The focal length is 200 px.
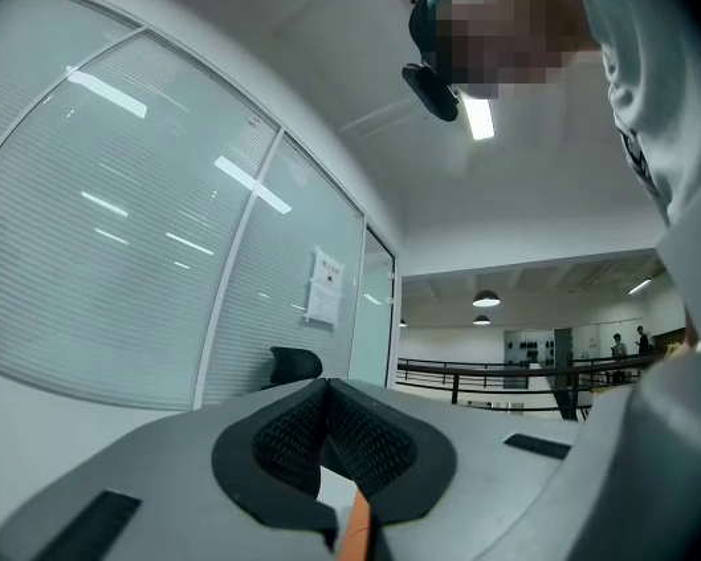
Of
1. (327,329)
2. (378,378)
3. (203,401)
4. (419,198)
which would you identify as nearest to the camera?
(203,401)

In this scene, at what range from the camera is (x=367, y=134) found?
2275 mm

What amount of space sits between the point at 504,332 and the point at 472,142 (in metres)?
6.852

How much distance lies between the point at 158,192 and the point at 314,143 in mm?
1350

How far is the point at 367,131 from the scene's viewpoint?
94.76 inches

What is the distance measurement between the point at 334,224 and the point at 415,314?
684.9 cm

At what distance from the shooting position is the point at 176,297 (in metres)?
0.622

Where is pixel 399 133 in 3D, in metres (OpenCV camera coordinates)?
(0.728, -2.049, 2.438)

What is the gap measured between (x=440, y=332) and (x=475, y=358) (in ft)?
5.399

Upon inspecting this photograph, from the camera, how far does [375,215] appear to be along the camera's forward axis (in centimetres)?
244.5

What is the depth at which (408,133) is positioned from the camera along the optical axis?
2.424 meters

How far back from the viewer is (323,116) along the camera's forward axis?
1693 mm

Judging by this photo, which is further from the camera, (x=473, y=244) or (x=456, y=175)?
(x=456, y=175)

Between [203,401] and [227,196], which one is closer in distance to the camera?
[203,401]

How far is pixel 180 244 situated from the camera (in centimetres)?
64.8

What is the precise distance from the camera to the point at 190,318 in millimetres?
658

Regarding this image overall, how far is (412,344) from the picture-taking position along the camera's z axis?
7.770 metres

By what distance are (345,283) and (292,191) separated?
33.22 inches

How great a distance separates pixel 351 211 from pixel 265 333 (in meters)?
1.445

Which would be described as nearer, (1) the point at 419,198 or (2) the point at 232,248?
(2) the point at 232,248

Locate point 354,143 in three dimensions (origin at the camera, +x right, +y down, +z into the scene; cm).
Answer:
(8.2, -167.3, 219.3)

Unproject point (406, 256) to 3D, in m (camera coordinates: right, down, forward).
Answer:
(0.895, -0.382, 3.182)

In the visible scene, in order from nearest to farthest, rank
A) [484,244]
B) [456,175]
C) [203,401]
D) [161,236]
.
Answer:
[161,236] < [203,401] < [484,244] < [456,175]
